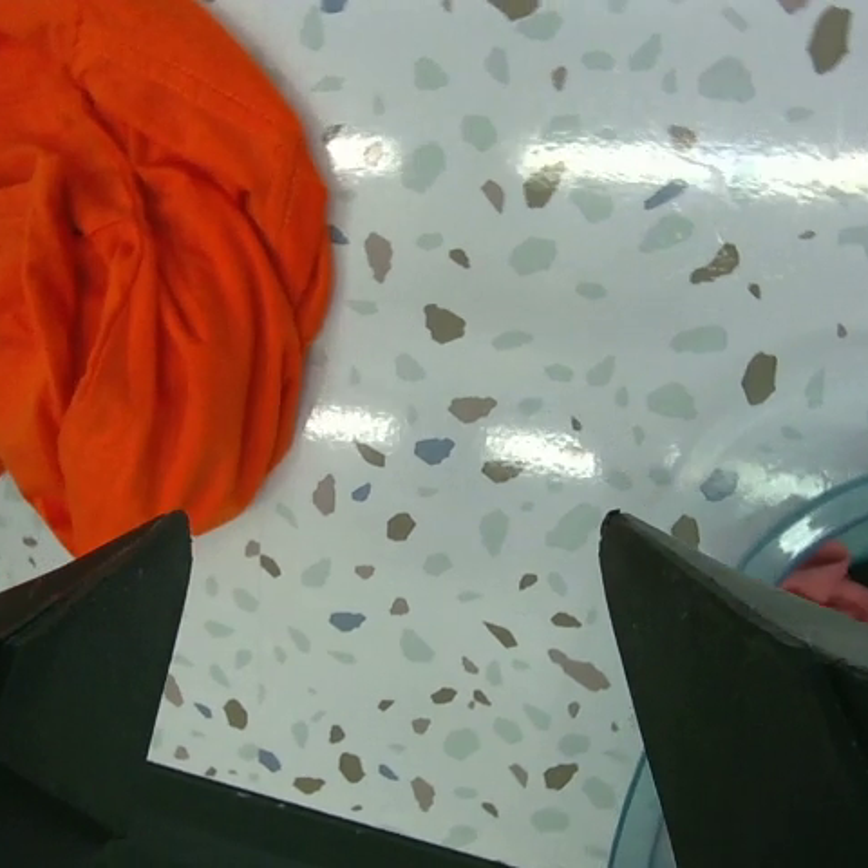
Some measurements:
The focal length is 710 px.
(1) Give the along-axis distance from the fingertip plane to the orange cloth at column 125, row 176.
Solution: About 18.9 centimetres
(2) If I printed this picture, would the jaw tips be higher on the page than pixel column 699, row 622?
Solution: Yes
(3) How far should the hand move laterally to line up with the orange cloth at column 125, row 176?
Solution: Left by 11.2 centimetres
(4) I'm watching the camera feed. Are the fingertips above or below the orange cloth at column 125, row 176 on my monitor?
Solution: Below
